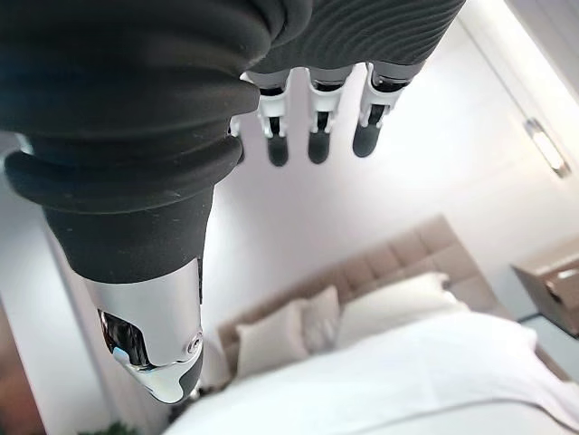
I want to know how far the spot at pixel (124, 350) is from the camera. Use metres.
0.089 m

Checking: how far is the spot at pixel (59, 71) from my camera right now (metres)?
0.044 m

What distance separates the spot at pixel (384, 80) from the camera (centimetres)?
12.7 cm

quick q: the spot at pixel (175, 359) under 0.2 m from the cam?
yes

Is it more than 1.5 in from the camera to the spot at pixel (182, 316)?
yes

